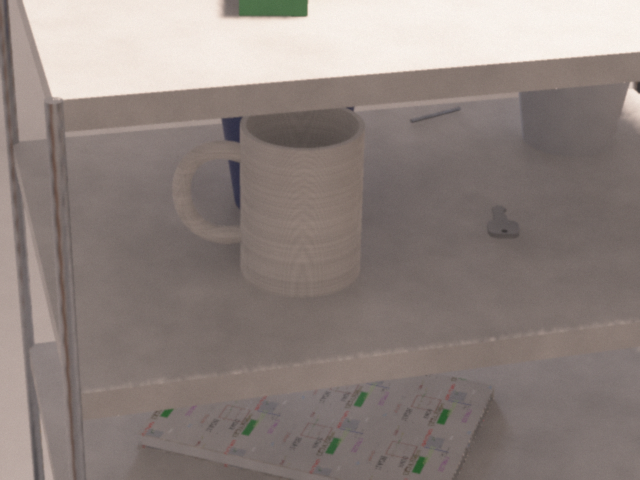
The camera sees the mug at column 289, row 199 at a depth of 81.5 centimetres.
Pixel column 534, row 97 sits 99.8 centimetres from the camera.
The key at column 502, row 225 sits 91.5 centimetres from the camera.
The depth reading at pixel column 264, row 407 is 100.3 centimetres.
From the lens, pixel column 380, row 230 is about 91.3 centimetres away.
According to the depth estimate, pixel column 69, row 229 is 71.1 centimetres from the camera.
